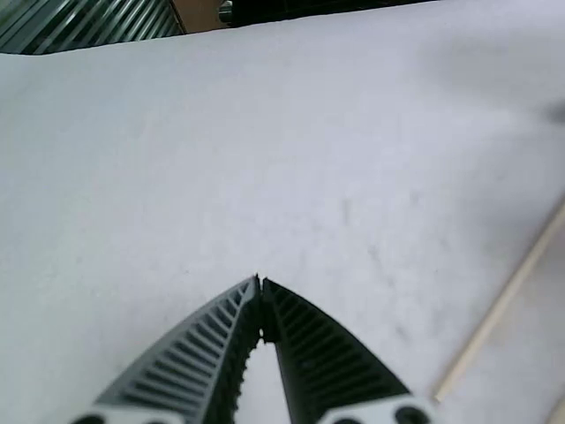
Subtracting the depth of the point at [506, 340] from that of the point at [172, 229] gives ten centimetres.
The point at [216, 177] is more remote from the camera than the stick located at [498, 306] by eleven centimetres.
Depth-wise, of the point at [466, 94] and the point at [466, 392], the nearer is the point at [466, 392].
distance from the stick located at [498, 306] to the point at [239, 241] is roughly sixteen centimetres
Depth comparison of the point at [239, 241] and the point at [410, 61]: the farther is the point at [410, 61].
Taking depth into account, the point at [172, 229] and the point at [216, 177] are five centimetres apart.
